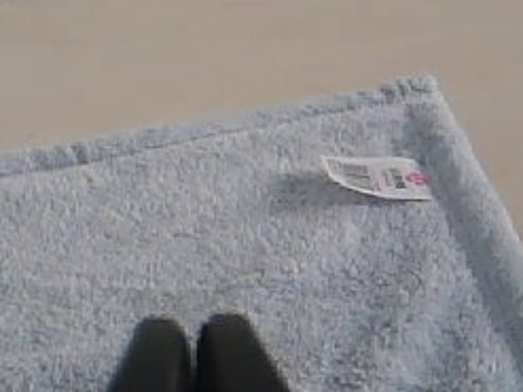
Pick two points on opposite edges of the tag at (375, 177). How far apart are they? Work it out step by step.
Real size ≈ 4.3 cm
Opposite edges: (326, 176), (423, 179)
Size in pixels = sqrt((423 - 326)^2 + (179 - 176)^2) = 97 px
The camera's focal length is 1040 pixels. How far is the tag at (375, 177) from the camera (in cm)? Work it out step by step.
Depth = focal length * real size / size in pixels = 1040 * 4.3 / 97 = 46.1 cm
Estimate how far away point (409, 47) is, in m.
0.565
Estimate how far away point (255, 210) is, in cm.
45.5
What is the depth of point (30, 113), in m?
0.562
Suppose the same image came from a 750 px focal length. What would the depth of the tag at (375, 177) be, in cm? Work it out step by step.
Depth = focal length * real size / size in pixels = 750 * 4.3 / 97 = 33.2 cm
